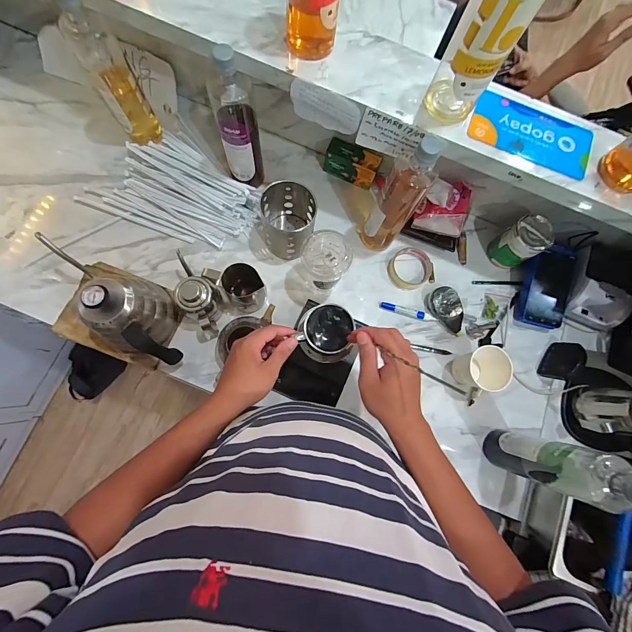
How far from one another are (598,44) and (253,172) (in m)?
0.757

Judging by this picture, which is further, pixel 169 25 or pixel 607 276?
pixel 607 276

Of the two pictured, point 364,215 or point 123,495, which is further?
point 364,215

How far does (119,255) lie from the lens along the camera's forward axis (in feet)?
2.105

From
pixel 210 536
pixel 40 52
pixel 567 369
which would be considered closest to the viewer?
pixel 210 536

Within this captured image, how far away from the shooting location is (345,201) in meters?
0.709

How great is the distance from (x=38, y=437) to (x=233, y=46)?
5.218ft

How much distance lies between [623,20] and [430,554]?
1.006m

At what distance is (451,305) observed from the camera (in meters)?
0.638

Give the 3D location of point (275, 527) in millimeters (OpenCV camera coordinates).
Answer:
(-28, 146, 220)

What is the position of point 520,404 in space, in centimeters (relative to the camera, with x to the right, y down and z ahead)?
(40.6, 17.5, 63.1)

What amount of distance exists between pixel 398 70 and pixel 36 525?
0.697 metres

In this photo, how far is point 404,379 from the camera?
14.74 inches

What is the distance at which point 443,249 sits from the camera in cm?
67.8

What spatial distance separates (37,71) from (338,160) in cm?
70.2

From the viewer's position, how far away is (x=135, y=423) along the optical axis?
1308mm

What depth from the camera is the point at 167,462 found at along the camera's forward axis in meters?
0.366

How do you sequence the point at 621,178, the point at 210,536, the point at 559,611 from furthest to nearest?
the point at 621,178 > the point at 559,611 > the point at 210,536

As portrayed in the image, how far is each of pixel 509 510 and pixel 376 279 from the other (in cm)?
50.0

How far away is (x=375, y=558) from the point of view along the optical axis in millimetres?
212

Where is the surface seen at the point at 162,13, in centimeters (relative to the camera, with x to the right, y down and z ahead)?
(-22.4, -44.1, 46.5)

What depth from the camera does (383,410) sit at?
0.381m

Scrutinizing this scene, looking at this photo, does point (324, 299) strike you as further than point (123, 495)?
Yes
